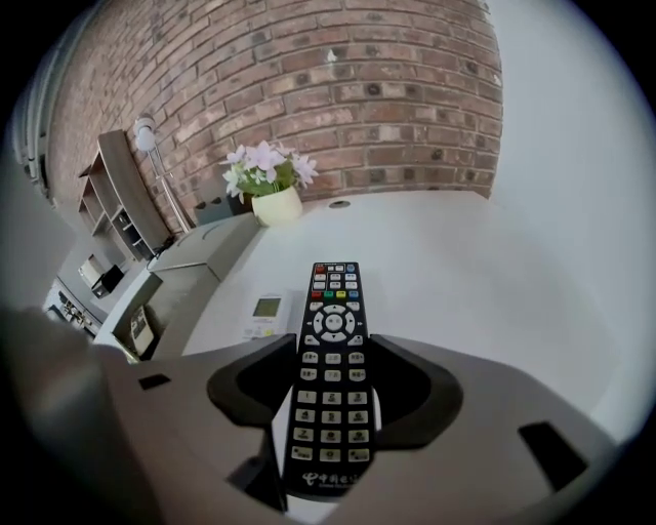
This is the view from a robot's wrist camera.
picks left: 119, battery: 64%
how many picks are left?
119 picks
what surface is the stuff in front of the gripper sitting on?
a white tabletop
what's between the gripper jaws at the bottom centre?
It's a black remote control with lots of buttons.
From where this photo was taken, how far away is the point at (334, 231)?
approximately 31.0 centimeters
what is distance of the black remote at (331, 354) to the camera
approximately 9.3 centimeters
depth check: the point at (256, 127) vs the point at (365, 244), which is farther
the point at (256, 127)
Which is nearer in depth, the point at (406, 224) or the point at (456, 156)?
the point at (406, 224)
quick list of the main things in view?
black remote, potted flowers, small white device with a screen, grey organizer, lamp, shelf
